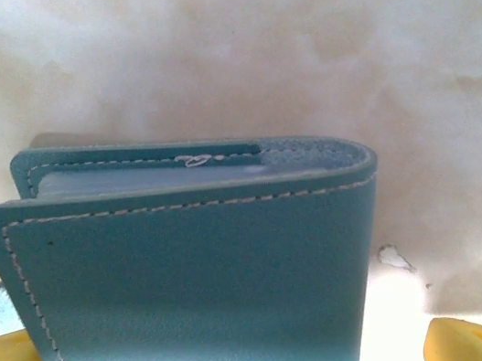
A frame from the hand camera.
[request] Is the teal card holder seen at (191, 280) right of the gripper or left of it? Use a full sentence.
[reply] Relative to the gripper, the teal card holder seen at (191, 280) is on the left.
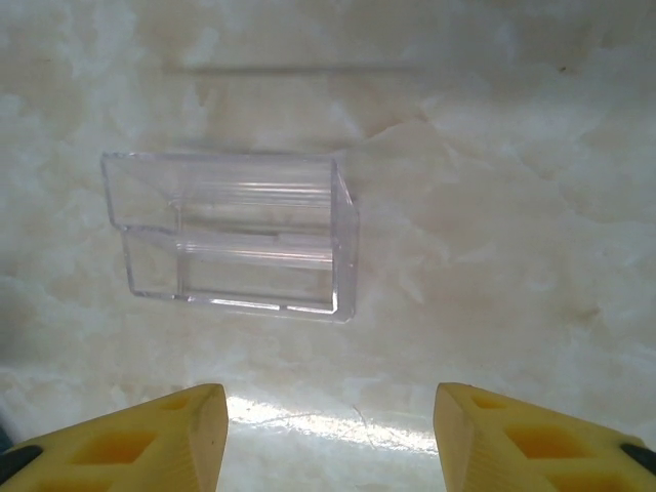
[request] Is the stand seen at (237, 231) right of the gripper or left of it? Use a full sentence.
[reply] Relative to the gripper, the stand seen at (237, 231) is on the left.
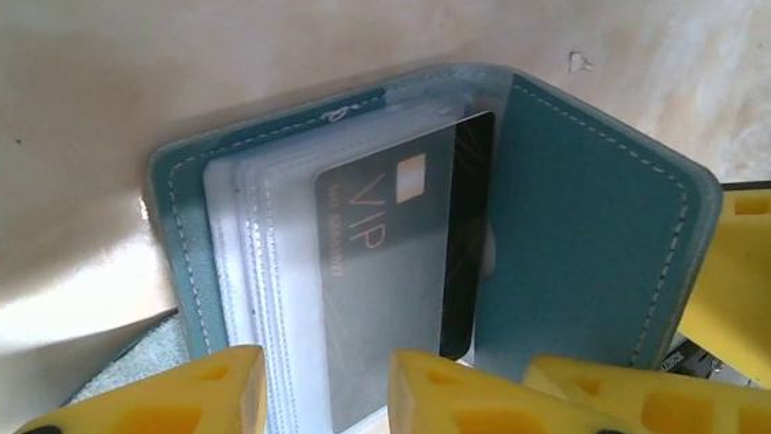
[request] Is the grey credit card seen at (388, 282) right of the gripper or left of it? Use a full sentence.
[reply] Relative to the gripper, the grey credit card seen at (388, 282) is on the right.
